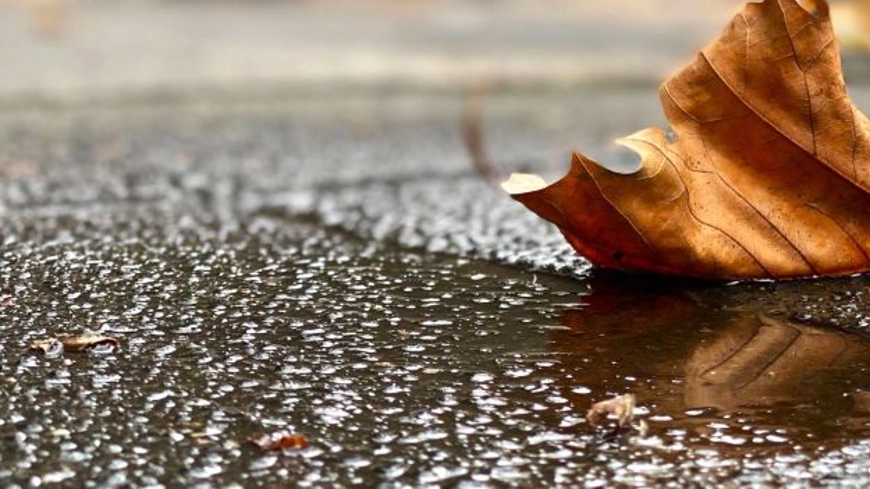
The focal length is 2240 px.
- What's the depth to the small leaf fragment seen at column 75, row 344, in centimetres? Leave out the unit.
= 47.7
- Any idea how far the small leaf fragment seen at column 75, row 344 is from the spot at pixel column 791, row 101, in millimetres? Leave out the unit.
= 173
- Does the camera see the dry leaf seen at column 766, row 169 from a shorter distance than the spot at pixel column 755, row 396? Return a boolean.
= false
